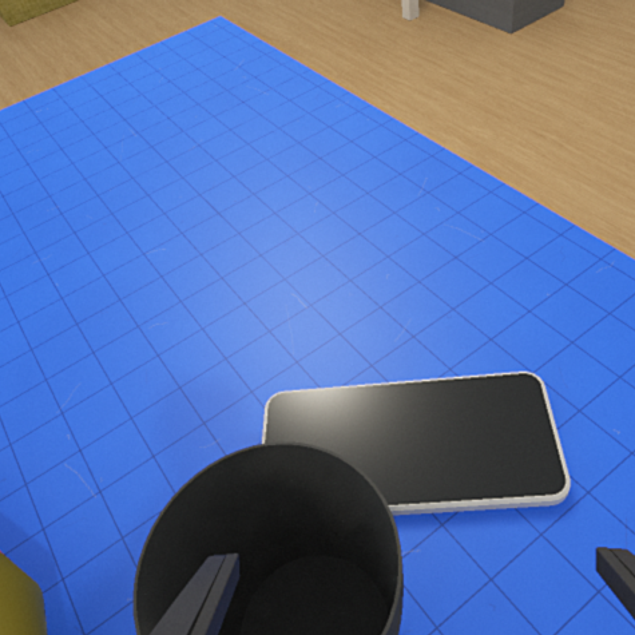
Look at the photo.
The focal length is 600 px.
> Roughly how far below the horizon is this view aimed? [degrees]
48°
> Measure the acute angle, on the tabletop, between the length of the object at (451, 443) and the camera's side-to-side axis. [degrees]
1°
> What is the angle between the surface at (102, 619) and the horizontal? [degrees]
0°
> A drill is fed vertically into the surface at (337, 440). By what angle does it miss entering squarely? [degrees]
0°
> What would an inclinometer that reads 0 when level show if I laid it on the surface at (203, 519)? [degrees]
86°
